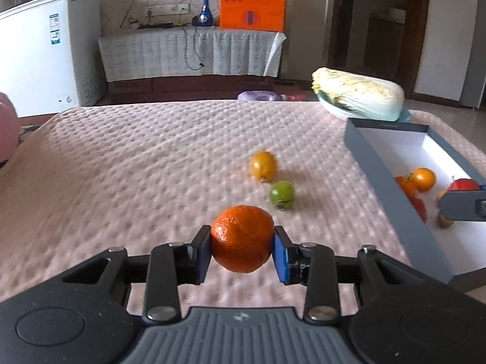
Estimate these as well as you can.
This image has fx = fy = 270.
Which direction, left or right, should a viewer glance to move from the red fruit at column 414, row 200 over to the green fruit at column 282, row 191 in this picture?
Left.
If a pointer moved straight across the picture from right to left, would it pass the green fruit at column 282, row 191 before the red fruit at column 414, row 200?
No.
In a smallest-to-largest lineup, would putting the green fruit at column 282, row 191 after the box at column 252, row 0 be a mistake?
Yes.
Which would you need a bigger bag to carry, the box at column 252, row 0 or the green fruit at column 282, row 191?
The box.
